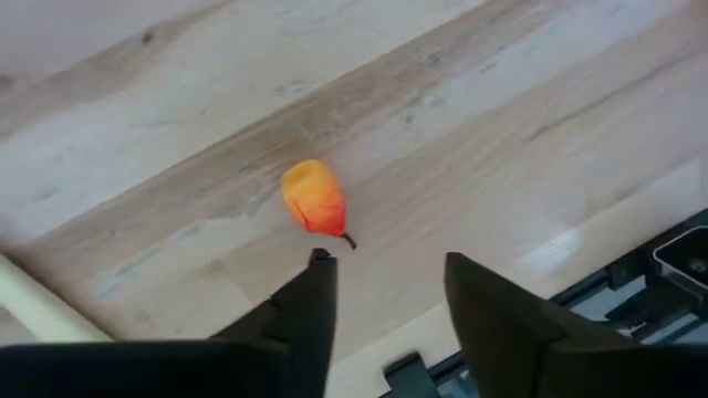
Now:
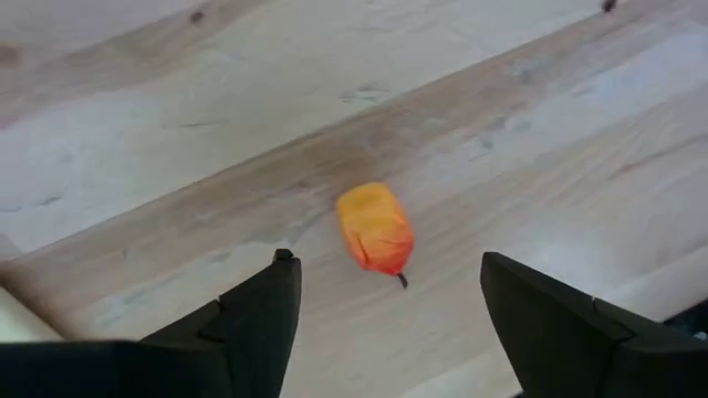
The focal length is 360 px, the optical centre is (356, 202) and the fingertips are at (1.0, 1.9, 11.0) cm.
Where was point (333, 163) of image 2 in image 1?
[276, 146]
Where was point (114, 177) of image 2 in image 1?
[97, 171]
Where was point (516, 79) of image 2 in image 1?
[424, 62]
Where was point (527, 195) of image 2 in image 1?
[453, 160]
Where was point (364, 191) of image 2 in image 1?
[301, 167]
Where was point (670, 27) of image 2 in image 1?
[557, 6]
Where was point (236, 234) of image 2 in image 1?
[203, 212]
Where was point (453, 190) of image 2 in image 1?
[384, 161]
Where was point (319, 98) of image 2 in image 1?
[257, 94]
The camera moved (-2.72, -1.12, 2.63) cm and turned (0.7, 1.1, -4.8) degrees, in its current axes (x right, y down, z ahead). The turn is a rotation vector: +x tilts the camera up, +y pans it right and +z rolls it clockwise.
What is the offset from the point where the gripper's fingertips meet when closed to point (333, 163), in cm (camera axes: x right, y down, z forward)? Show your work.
In image 1: (276, 146)
Lens distortion: small
With the camera's turn undone = (276, 146) rotated by (-0.7, -1.1, 4.8) degrees = (274, 143)
Disparity in x = 274 - 333 = -59 px
Pixels from centre = 274 - 356 = -82 px
Depth = (focal length * move right - pixels from centre * move ahead) / disparity = (360 * (-2.72) - (-82) * 2.63) / (-59) = (-979.2 - (-215.66)) / (-59) = -763.54 / (-59) = 12.9 cm
Right of the camera = (x - centre x) * depth / focal length = (333 - 356) * 12.9 / 360 = -0.8 cm
Down from the camera = (y - centre y) * depth / focal length = (163 - 202) * 12.9 / 360 = -1.4 cm
From the fingertips = (right, down, depth) - fingertips = (-0.8, -1.4, 12.9) - (1.0, 1.9, 11.0) = (-1.8, -3.3, 1.9) cm
Would closing now pinch that exact spot? no
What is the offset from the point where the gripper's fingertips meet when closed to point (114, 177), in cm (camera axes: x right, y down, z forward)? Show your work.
In image 1: (97, 171)
Lens distortion: small
With the camera's turn undone = (97, 171) rotated by (-0.7, -1.1, 4.8) degrees = (90, 153)
Disparity in x = 90 - 114 = -24 px
Pixels from centre = 90 - 356 = -266 px
Depth = (focal length * move right - pixels from centre * move ahead) / disparity = (360 * (-2.72) - (-266) * 2.63) / (-24) = (-979.2 - (-699.58)) / (-24) = -279.62 / (-24) = 11.7 cm
Right of the camera = (x - centre x) * depth / focal length = (114 - 356) * 11.7 / 360 = -7.9 cm
Down from the camera = (y - centre y) * depth / focal length = (177 - 202) * 11.7 / 360 = -0.8 cm
From the fingertips = (right, down, depth) - fingertips = (-7.9, -0.8, 11.7) - (1.0, 1.9, 11.0) = (-8.9, -2.7, 0.7) cm
Would closing now pinch that exact spot? no
